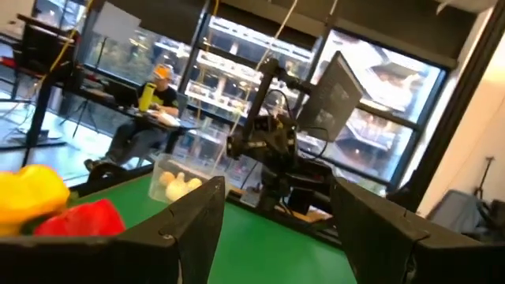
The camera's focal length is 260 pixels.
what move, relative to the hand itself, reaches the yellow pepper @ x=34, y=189 left 0.240 meters, then down 0.078 meters, then forward 0.134 meters
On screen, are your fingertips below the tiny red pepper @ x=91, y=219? no
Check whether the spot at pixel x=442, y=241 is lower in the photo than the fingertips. yes
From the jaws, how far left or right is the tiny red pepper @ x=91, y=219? left 0.170 meters
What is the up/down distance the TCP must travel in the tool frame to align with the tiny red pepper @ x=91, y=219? down 0.098 meters
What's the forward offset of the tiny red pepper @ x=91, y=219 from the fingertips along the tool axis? approx. 0.111 meters
